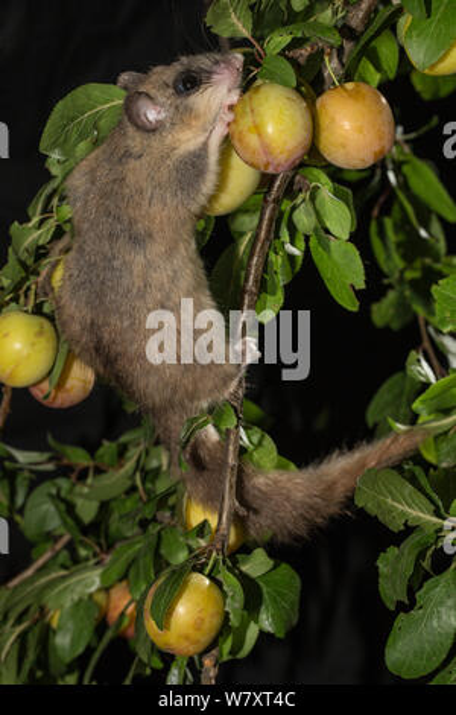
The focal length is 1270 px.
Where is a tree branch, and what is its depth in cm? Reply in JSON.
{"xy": [247, 306], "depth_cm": 45.5}
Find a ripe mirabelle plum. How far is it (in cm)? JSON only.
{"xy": [271, 127], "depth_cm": 41.7}
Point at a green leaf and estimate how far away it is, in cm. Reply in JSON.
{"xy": [82, 119], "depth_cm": 46.0}
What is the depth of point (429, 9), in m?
0.406
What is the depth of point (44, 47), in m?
0.639
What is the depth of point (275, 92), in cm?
42.1
